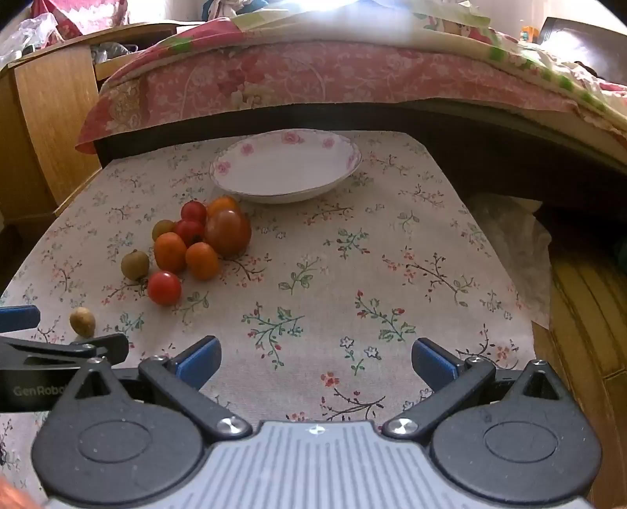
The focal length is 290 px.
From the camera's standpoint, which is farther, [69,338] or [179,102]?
[179,102]

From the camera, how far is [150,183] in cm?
37.4

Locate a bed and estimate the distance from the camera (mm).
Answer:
(314, 78), 394 mm

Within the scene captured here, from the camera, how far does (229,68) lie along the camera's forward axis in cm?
38.3

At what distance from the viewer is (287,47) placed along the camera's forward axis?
1.218ft

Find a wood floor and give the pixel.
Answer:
[580, 313]

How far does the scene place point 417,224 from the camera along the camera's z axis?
0.927 ft

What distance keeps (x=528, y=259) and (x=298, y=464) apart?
786 millimetres

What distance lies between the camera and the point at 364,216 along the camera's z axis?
0.30m

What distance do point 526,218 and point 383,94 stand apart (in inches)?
21.19

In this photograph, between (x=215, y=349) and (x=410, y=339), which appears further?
(x=410, y=339)

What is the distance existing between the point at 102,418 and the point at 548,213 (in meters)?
0.97

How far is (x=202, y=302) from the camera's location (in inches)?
8.95

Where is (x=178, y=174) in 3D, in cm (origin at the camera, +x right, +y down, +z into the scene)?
(-20.5, -14.8, 38.6)

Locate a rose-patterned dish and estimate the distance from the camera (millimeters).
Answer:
(286, 166), 362 millimeters

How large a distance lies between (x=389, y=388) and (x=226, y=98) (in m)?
0.47

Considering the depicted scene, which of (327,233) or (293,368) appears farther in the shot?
(327,233)

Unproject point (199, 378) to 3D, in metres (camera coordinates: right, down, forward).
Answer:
(-0.044, 0.041, 0.101)

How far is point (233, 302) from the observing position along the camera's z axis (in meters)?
0.23

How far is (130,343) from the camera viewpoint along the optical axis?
19.8cm

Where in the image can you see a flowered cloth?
(353, 274)
